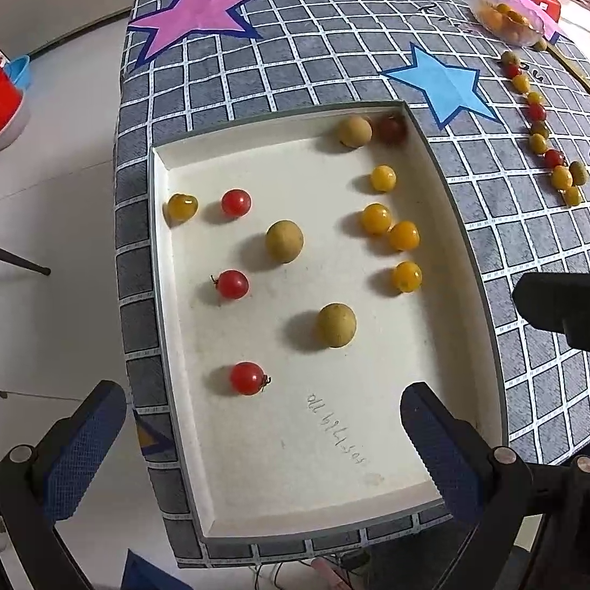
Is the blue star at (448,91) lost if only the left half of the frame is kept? yes
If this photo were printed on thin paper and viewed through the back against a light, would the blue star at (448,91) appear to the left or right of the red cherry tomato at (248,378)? left
